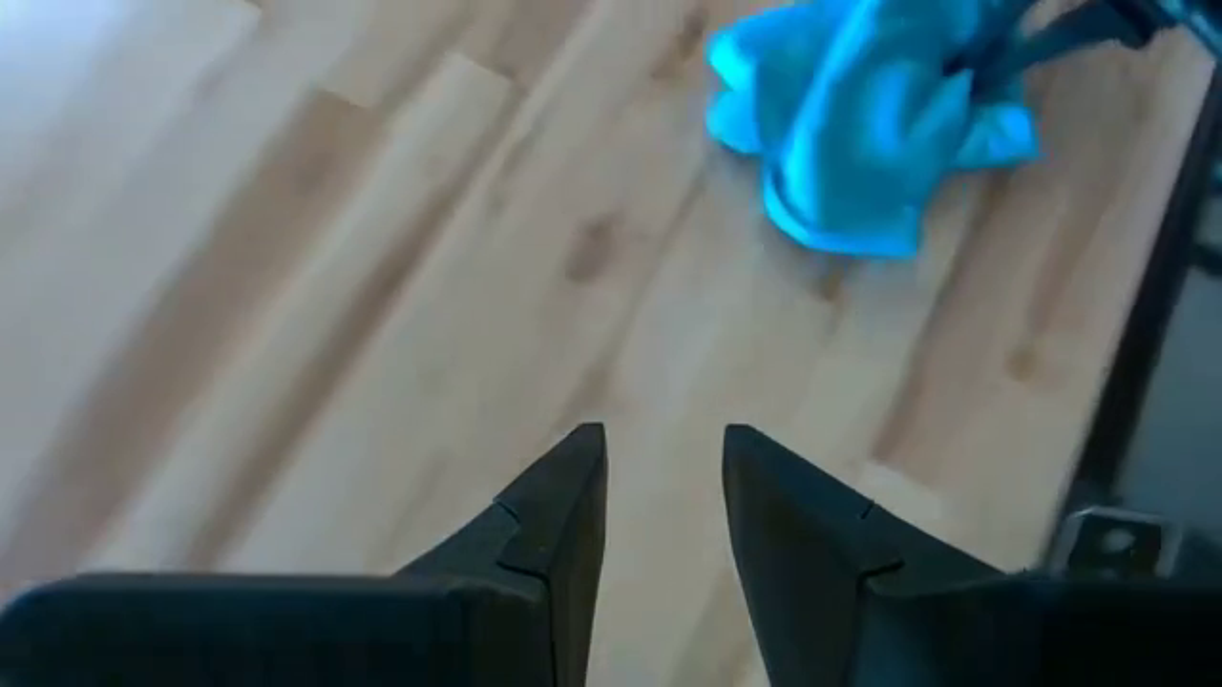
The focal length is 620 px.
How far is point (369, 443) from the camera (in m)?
0.260
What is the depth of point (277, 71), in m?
0.284
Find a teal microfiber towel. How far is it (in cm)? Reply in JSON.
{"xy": [842, 104], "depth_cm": 28.1}
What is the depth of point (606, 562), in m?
0.262
